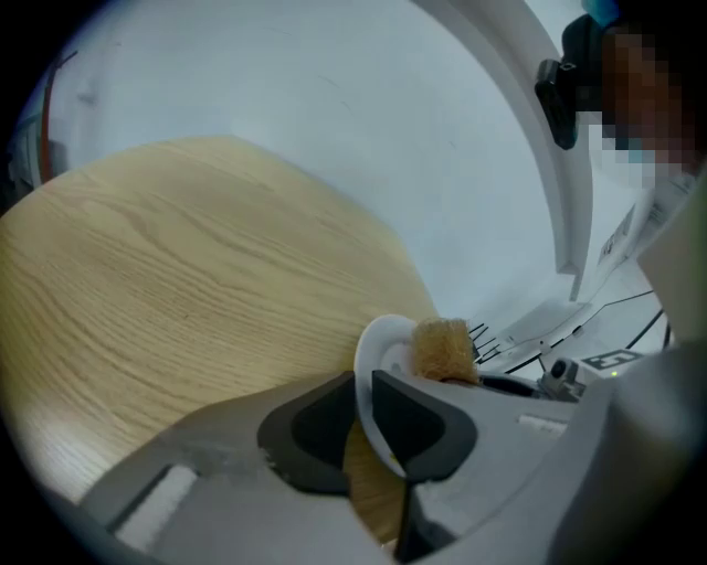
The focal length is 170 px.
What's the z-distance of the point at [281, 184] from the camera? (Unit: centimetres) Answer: 24.3
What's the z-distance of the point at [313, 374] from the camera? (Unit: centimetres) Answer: 10.5
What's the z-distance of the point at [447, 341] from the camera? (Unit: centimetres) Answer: 12.9
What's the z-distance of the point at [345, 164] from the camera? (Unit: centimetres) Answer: 38.5
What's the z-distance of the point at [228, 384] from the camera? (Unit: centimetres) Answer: 7.0
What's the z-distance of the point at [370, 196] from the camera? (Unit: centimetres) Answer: 45.1
